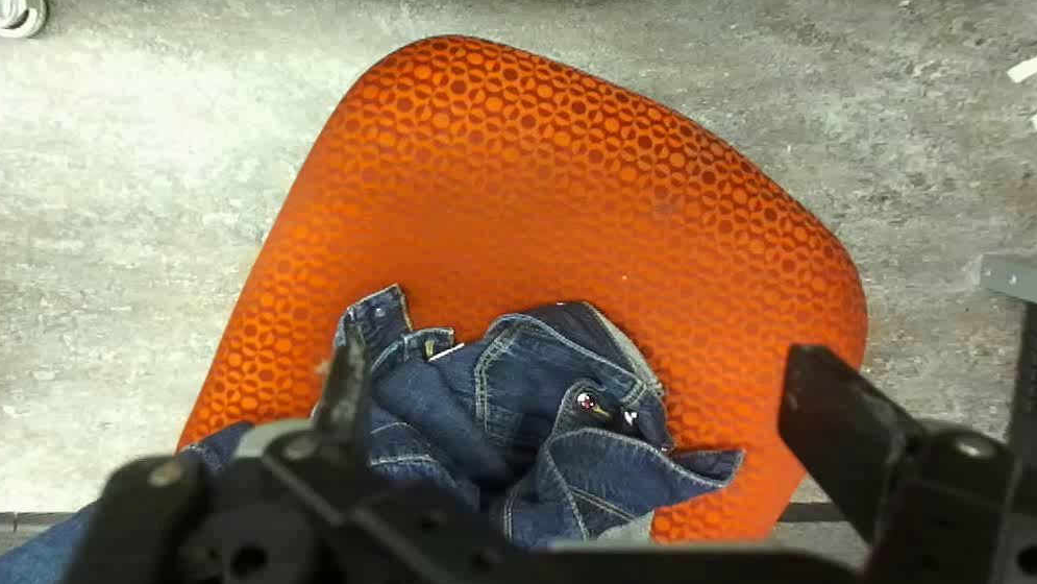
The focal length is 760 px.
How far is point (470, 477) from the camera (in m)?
0.566
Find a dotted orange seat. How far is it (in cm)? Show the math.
Pixel: (512, 189)
Edge pixels: (272, 230), (863, 348)
Span in pixels = sqrt((863 - 272)^2 + (348 - 230)^2) = 603 px
Physical span ≈ 50.7 cm
Distance = focal length * physical span / span in pixels = 760 * 50.7 / 603 = 63.9 cm
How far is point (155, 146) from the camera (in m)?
1.194
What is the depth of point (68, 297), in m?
1.241
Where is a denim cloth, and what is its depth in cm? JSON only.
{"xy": [517, 415], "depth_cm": 62.9}
